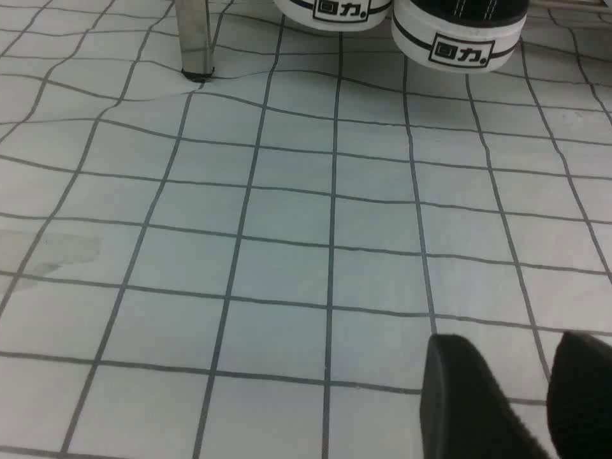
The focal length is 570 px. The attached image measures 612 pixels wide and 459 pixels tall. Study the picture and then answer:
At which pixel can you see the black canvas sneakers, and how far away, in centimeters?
(457,38), 32.8 centimeters

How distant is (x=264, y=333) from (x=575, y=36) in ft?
1.399

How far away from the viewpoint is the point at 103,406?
0.219m

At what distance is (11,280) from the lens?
0.260m

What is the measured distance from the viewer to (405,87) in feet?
1.397

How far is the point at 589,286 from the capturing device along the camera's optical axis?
0.953ft

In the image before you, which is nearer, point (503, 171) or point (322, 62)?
point (503, 171)

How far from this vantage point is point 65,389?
22.2cm

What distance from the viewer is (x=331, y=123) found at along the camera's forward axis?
38.1 cm

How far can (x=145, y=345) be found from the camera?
9.47 inches

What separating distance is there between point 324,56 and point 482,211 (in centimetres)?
19.6

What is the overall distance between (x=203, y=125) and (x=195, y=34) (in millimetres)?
69

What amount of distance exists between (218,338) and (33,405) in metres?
0.075

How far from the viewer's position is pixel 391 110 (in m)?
0.401

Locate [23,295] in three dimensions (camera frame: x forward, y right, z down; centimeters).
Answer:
(25.4, -12.6, 2.9)

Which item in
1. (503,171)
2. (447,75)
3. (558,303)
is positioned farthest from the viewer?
(447,75)

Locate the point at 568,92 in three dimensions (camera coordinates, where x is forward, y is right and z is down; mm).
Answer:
(440, 196, -102)

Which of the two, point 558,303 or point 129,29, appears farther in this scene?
point 129,29

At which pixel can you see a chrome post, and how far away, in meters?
(196, 38), 0.388 meters
